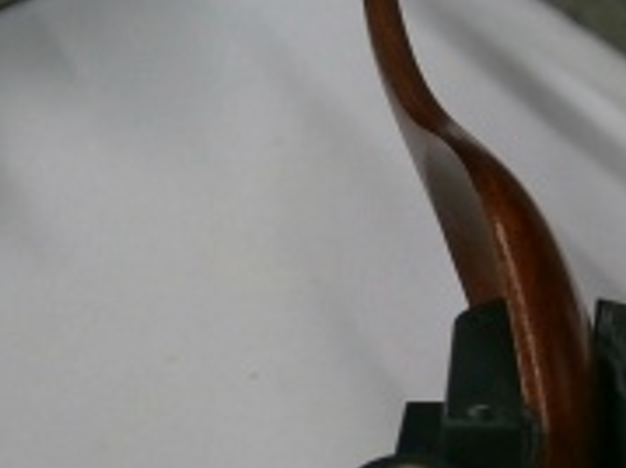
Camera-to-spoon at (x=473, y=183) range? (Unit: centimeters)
about 9.4 centimeters
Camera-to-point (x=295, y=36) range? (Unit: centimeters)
about 24.9 centimeters
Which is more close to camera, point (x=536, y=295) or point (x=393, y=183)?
point (x=536, y=295)
